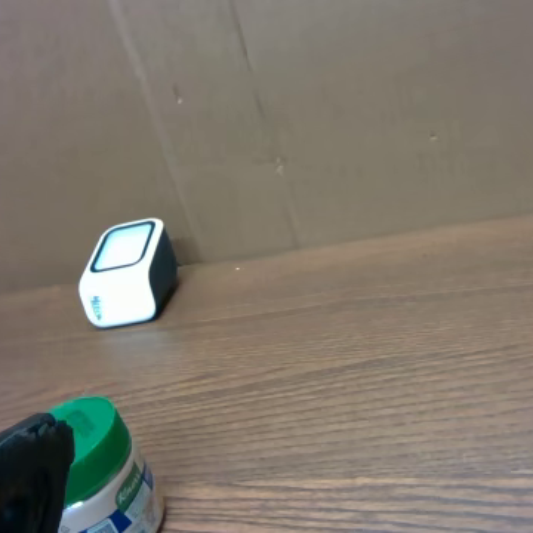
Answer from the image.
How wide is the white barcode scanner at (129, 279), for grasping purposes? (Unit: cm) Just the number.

11.6

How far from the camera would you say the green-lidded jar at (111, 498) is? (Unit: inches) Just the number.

10.4

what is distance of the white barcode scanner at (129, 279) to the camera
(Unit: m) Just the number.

0.550

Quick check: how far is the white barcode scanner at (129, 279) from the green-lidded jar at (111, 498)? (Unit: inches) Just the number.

12.7

